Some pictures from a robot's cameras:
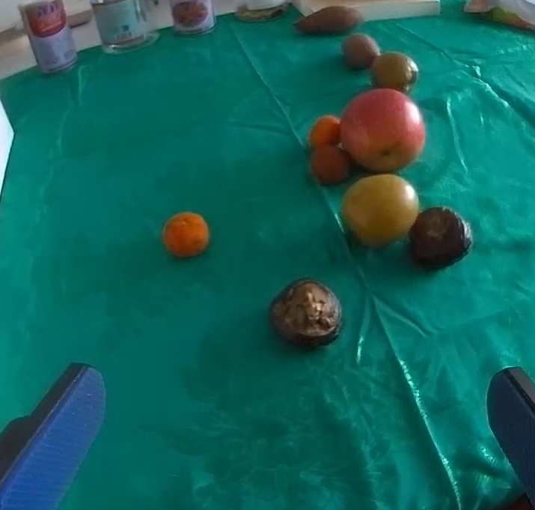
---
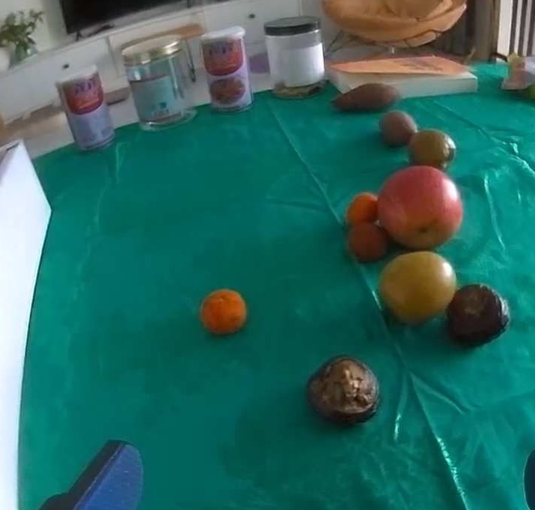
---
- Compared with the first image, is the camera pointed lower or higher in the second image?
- Higher
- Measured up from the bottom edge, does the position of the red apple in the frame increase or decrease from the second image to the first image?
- Increase
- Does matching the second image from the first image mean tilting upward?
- Yes
